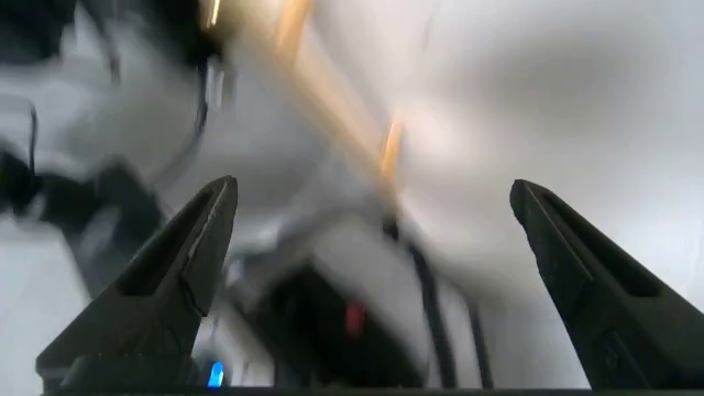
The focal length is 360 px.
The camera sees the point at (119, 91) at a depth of 58 centimetres.
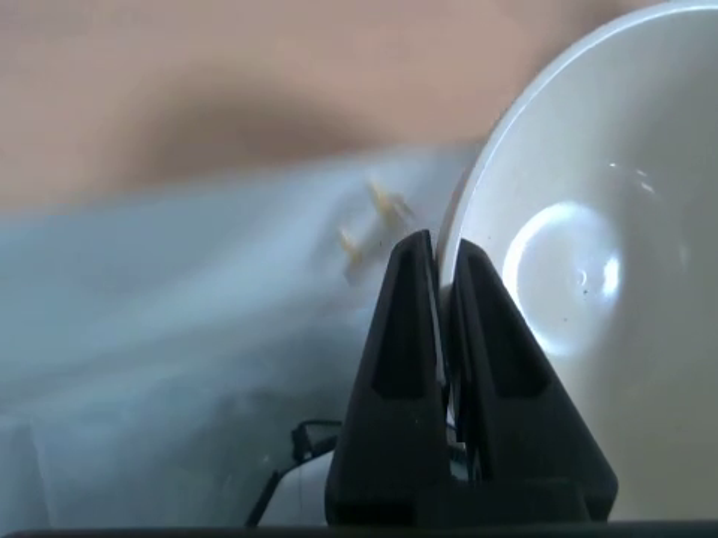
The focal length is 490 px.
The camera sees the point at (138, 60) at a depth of 19 centimetres.
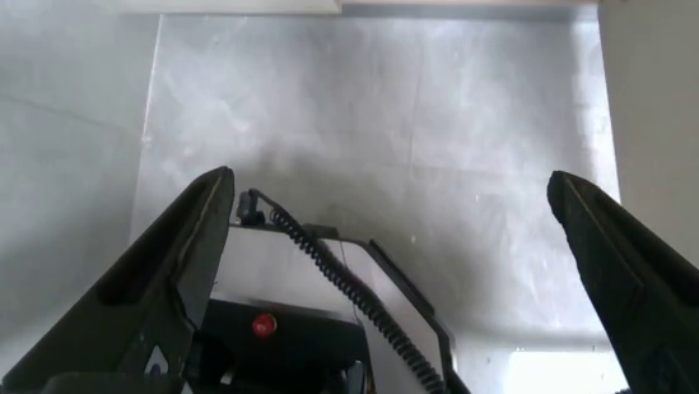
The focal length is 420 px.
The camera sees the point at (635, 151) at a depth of 45 centimetres.
